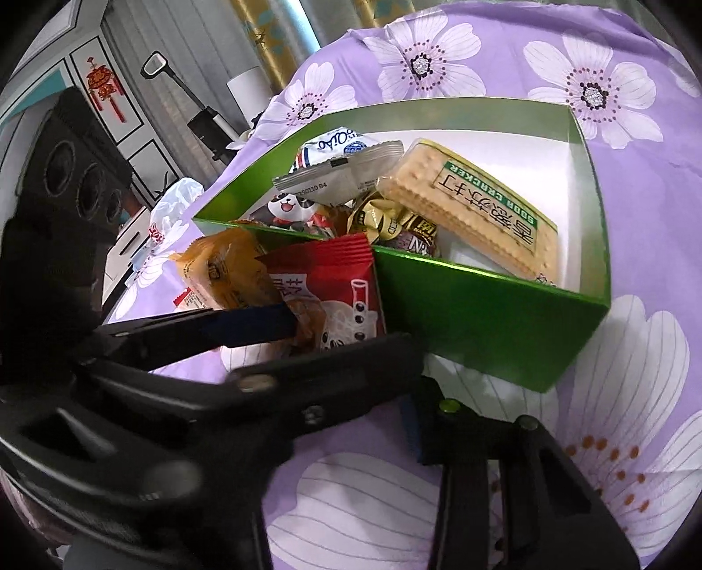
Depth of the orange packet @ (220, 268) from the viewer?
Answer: 4.9 inches
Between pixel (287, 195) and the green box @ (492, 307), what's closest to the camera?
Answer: the green box @ (492, 307)
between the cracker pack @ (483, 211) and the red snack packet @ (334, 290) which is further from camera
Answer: the cracker pack
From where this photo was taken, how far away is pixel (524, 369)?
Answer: 3.4 inches
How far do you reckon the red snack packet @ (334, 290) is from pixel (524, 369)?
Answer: 3.2 inches
